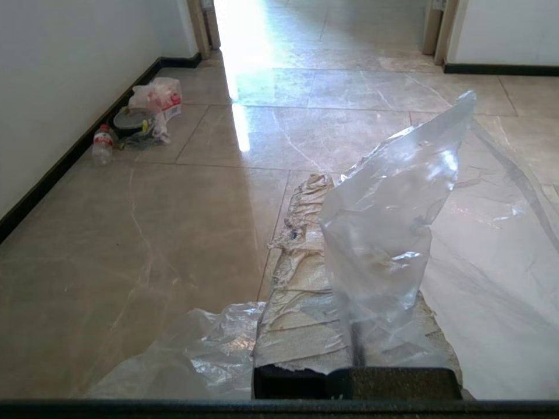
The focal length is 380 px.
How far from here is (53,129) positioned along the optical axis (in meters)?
1.27

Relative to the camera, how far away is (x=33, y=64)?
3.872ft

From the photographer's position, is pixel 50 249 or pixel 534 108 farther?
pixel 534 108

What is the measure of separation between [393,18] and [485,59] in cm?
84.9

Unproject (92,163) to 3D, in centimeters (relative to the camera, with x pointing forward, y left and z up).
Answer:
(135.3, 65.2, 16.1)

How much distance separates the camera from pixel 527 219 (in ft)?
3.32

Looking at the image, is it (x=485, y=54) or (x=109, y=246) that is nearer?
(x=109, y=246)

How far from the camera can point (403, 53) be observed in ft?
6.17

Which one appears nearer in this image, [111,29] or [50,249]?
[50,249]

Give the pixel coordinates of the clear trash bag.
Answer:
[393,216]

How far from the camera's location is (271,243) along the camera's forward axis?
1.01m

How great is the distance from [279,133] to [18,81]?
2.651ft

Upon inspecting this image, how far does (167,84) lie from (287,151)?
23.89 inches

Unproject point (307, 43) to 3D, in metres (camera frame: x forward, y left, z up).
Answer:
(2.049, -0.151, 0.905)

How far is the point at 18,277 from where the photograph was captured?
3.291 feet

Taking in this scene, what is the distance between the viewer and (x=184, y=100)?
165.1cm

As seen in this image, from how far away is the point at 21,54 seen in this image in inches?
44.60

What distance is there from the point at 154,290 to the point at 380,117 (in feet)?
3.37
